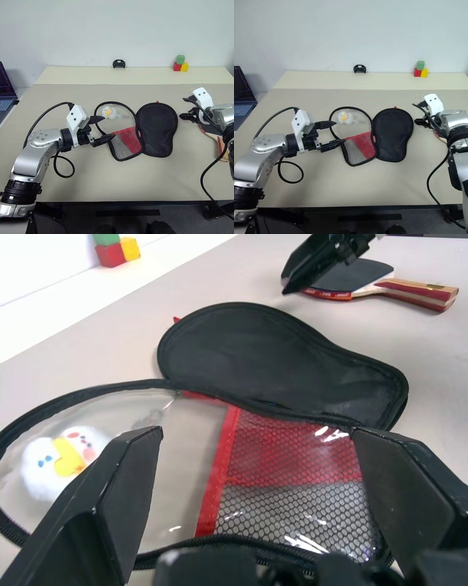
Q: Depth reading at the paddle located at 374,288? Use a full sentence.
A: The distance from the camera to the paddle located at 374,288 is 0.410 m.
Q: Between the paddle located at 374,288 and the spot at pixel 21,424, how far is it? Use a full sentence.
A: The 3D distance between the spot at pixel 21,424 and the paddle located at 374,288 comes to 0.453 m.
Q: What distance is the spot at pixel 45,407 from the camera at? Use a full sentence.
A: Measured from the camera, the spot at pixel 45,407 is 0.250 m away.
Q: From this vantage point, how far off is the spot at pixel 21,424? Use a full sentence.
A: The camera depth at the spot at pixel 21,424 is 0.228 m.
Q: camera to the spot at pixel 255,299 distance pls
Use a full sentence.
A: The estimated depth of the spot at pixel 255,299 from the camera is 0.428 m.
